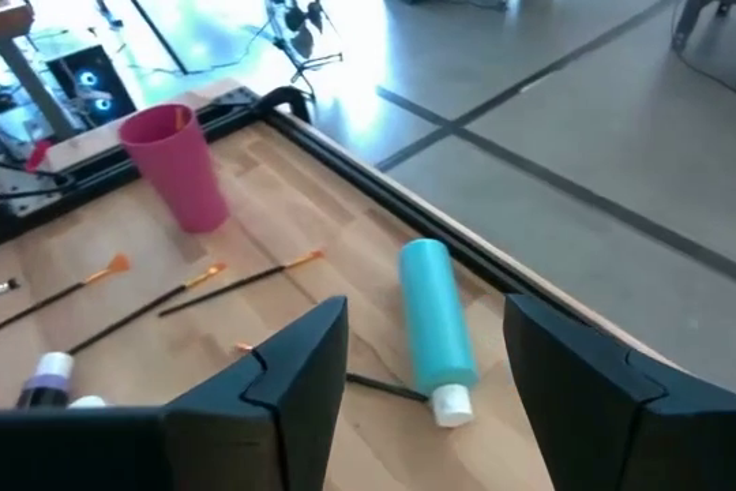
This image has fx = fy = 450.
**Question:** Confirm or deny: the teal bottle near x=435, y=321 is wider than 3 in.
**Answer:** No.

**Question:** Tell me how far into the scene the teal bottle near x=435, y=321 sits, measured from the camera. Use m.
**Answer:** Approximately 0.353 m.

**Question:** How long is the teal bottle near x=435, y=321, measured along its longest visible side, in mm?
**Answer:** Approximately 164 mm.

